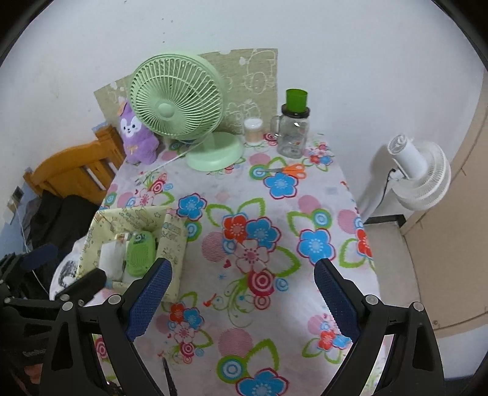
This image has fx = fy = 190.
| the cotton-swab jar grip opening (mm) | 56 |
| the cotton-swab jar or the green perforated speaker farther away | cotton-swab jar |
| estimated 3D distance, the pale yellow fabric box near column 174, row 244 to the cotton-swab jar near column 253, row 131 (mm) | 372 |
